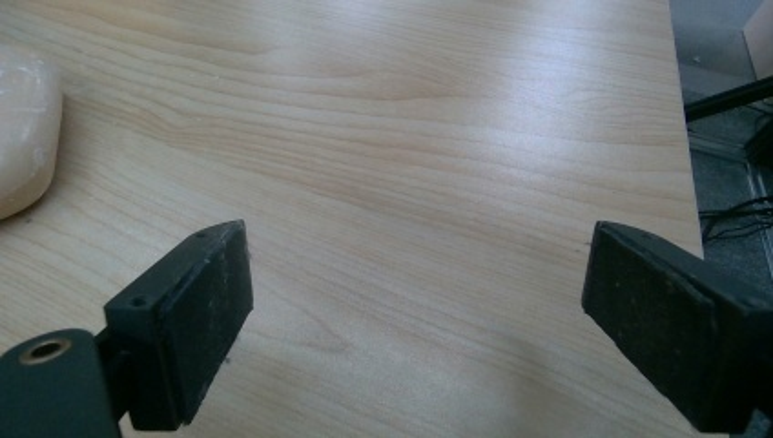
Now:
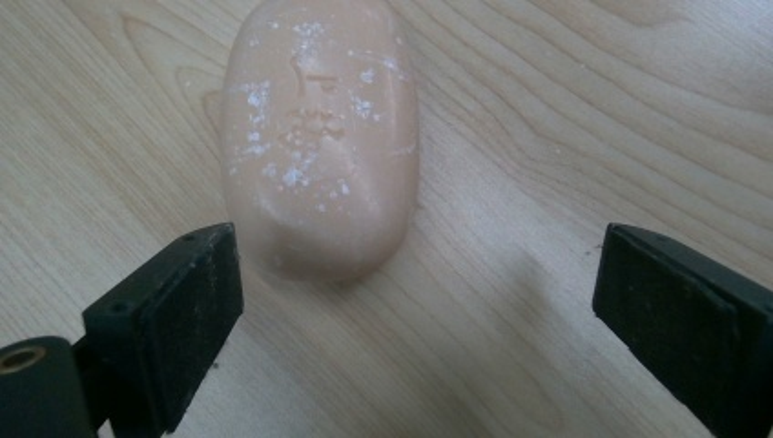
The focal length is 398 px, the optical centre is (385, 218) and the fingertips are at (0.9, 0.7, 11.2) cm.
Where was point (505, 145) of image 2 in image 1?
[159, 125]
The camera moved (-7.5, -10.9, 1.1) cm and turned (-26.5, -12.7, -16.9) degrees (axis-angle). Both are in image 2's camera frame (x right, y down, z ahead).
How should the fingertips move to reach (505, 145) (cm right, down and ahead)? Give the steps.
In image 1: (159, 125)
Lens distortion: small
With the camera's turn undone = (159, 125) rotated by (26.5, 12.7, 16.9) degrees = (290, -155)
Disparity in y = -155 − 145 = -300 px
Pixels from centre = -155 − 218 = -373 px
Depth = (focal length × move down − pixels from centre × move ahead) ÷ disparity = (398 × (-10.9) − (-373) × 1.1) ÷ (-300) = (-4338.2 − (-410.3)) ÷ (-300) = -3927.9 ÷ (-300) = 13.1 cm
Right of the camera = (x − centre x) × depth ÷ focal length = (505 − 385) × 13.1 ÷ 398 = 3.9 cm
Down from the camera = (y − centre y) × depth ÷ focal length = (145 − 218) × 13.1 ÷ 398 = -2.4 cm
Offset = (right, down, depth) − fingertips = (3.9, -2.4, 13.1) − (0.9, 0.7, 11.2) = (3.0, -3.1, 1.9) cm
Between the fingers? no
